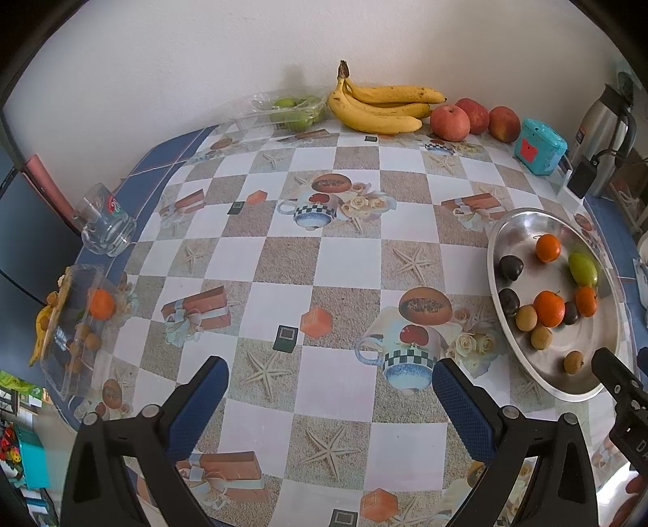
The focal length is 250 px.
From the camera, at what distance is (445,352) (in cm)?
20.1

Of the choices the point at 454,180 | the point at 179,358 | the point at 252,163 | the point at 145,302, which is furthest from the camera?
the point at 252,163

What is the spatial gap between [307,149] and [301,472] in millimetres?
426

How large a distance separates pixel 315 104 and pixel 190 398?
0.460 metres

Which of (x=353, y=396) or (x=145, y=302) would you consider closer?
(x=353, y=396)

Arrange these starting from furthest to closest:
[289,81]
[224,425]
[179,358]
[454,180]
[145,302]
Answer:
[289,81], [454,180], [145,302], [179,358], [224,425]

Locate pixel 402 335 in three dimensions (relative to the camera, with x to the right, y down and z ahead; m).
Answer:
(0.067, 0.045, 0.214)

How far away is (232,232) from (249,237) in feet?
0.096

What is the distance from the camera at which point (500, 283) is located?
22.0 cm

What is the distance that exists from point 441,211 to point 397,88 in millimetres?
277

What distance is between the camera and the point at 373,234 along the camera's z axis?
271mm

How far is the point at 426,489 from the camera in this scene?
0.144 meters

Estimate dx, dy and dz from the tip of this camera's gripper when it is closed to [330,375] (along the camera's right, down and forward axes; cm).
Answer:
(0.2, 4.3, 7.5)

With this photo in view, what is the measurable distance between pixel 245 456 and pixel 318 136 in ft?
1.536

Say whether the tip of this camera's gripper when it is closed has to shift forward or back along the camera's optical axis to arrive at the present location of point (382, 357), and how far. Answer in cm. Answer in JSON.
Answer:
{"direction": "forward", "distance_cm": 7.6}

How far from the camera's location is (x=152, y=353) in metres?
0.231

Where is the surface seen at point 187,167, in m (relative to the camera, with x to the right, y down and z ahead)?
(-0.276, -0.231, 0.391)

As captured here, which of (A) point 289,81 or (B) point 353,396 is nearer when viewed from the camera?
(B) point 353,396

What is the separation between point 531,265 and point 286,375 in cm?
30.3

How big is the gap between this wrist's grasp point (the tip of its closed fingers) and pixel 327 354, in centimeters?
8.7

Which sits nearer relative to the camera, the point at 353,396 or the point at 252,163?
the point at 353,396

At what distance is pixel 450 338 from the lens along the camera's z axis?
0.676ft

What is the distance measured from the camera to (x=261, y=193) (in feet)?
1.067

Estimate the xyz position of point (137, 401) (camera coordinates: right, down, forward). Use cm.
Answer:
(-22.4, 13.7, 20.4)

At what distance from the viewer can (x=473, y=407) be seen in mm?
68

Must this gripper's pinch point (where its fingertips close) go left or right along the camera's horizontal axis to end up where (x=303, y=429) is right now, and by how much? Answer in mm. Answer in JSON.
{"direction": "left", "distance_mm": 21}

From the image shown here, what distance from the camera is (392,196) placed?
0.972 ft
